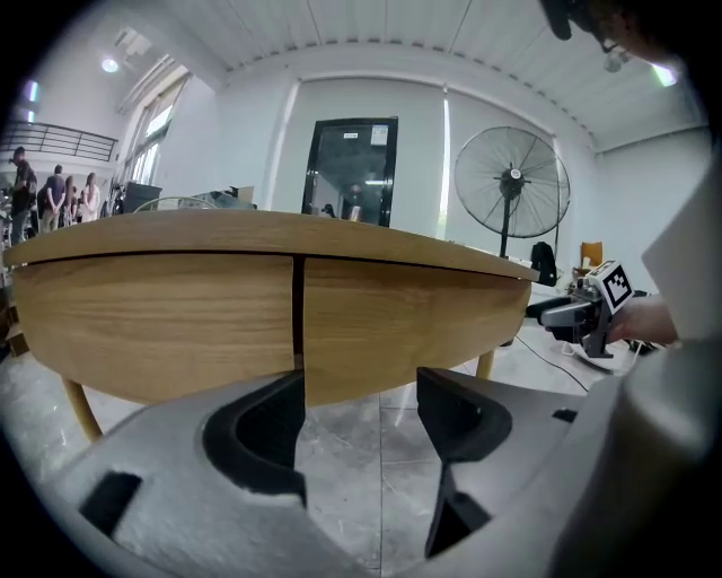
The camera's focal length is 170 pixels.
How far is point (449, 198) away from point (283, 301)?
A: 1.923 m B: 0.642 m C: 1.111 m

A

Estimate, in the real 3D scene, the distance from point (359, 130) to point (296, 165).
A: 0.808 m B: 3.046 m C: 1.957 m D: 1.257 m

D

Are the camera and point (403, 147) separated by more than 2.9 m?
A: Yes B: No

B

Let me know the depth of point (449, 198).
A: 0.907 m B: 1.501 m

B

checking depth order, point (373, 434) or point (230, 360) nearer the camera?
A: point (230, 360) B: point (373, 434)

A

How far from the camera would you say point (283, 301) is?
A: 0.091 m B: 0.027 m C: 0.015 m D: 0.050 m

A

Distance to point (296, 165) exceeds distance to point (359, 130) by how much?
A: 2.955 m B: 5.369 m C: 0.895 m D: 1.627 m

C

